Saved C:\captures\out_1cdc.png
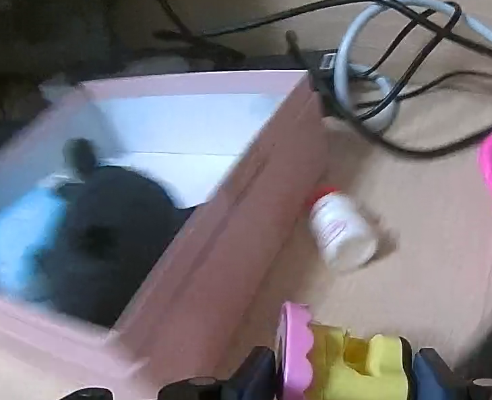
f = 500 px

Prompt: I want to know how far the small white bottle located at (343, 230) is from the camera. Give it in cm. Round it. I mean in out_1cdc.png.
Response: ~24cm.

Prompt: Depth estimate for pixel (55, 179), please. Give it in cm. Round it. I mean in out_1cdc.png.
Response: ~34cm.

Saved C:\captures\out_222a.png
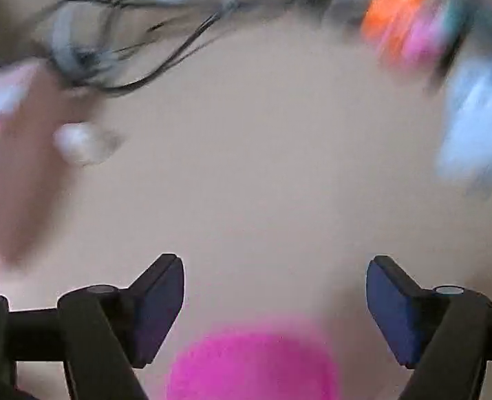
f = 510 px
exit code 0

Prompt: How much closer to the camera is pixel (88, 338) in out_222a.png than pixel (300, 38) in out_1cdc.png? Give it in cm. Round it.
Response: 31cm.

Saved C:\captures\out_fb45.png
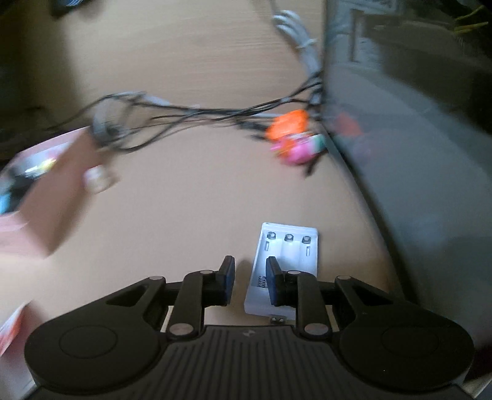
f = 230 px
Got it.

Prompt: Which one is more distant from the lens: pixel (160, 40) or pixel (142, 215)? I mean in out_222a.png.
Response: Pixel (160, 40).

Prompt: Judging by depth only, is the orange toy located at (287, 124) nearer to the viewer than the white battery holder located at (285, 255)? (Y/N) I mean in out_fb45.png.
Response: N.

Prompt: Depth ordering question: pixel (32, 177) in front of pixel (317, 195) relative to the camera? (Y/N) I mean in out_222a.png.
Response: N.

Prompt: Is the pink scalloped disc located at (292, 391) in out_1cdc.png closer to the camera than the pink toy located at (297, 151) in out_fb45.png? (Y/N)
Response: Y.

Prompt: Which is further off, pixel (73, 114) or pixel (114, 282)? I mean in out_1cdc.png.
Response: Pixel (73, 114).

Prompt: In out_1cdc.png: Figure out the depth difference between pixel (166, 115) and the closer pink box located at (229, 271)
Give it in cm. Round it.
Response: ~13cm.

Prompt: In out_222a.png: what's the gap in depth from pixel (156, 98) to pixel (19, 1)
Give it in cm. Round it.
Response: ~7cm.

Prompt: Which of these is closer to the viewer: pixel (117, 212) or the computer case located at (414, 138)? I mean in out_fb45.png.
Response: The computer case located at (414, 138).

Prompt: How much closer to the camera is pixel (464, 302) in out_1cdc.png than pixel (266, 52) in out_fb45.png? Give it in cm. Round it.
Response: 10cm.

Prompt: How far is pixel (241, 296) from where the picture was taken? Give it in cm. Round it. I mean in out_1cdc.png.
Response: ~23cm.

